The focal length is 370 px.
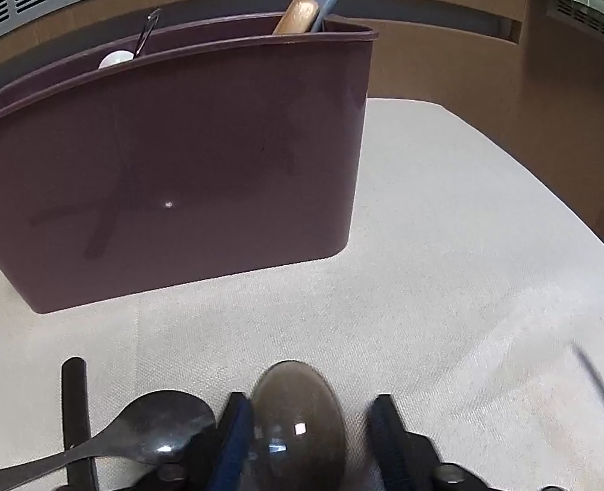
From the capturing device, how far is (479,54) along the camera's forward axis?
0.338 m

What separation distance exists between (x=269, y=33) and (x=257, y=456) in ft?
0.622

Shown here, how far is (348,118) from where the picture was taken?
13.5 centimetres

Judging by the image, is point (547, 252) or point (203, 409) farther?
point (547, 252)

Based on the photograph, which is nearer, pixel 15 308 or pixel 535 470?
pixel 535 470

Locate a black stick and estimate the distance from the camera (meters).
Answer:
[77, 417], 0.117 meters

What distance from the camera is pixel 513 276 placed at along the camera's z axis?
0.559 feet

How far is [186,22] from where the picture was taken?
0.865 feet

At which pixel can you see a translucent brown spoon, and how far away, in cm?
(298, 434), 9.7 cm

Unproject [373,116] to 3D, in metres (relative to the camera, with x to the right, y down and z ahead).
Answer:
(0.063, -0.118, 0.314)

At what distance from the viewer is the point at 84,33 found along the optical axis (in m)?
0.234

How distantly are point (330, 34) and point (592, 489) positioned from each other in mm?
195

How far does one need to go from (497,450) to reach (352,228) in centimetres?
13.1

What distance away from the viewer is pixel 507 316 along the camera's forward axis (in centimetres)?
15.2

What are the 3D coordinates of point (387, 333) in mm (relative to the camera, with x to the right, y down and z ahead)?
(36, 36, 147)

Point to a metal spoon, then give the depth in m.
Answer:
(152,434), 0.106 m

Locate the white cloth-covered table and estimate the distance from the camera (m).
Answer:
(455, 273), 0.172 m

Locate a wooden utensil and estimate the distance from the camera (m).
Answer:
(301,11), 0.152 m

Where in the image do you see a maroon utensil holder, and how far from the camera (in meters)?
(164, 172), 0.129 meters

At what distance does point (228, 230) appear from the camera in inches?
6.10

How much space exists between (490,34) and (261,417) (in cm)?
44.3

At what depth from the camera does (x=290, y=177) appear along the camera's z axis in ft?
0.475

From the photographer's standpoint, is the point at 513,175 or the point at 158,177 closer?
the point at 158,177
